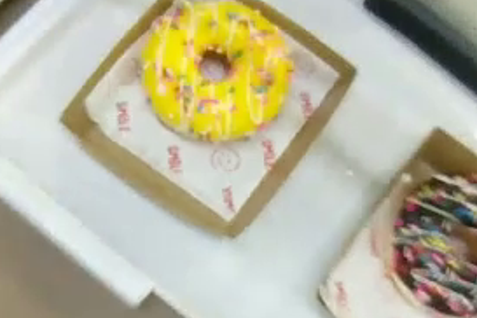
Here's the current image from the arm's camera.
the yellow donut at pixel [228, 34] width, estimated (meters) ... 0.091
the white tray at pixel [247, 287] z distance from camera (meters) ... 0.386
